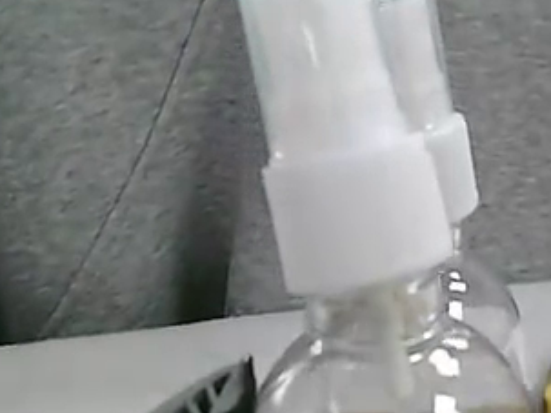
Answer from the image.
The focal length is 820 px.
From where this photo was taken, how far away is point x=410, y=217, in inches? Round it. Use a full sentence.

The estimated depth of point x=410, y=217 from the camera is 4 in.

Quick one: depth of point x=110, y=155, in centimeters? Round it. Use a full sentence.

From where the picture was taken, point x=110, y=155 is about 36 cm away.

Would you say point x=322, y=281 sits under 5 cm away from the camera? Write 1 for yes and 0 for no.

0

